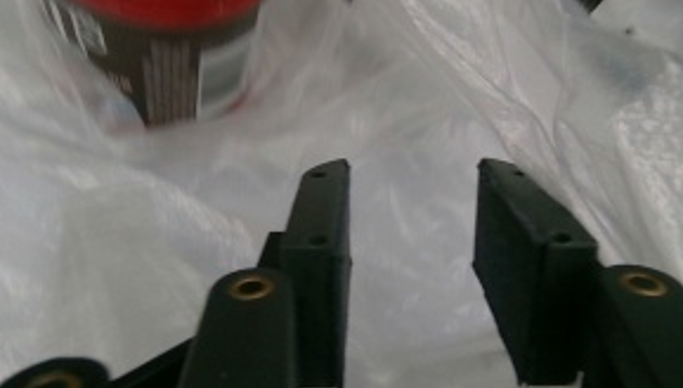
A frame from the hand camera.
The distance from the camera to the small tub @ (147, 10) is 0.12m.
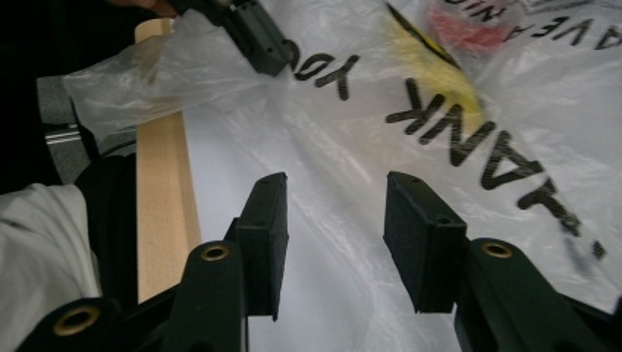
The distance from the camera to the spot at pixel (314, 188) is 0.21m.
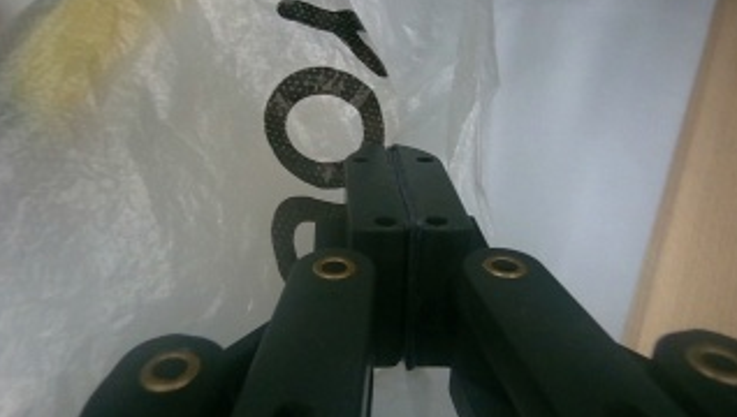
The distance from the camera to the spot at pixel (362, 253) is 0.09m.
